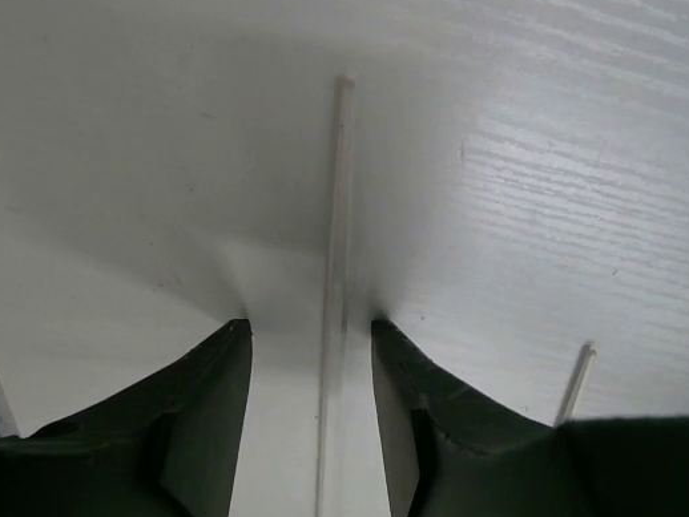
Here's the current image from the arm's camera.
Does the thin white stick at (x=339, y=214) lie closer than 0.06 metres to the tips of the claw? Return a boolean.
True
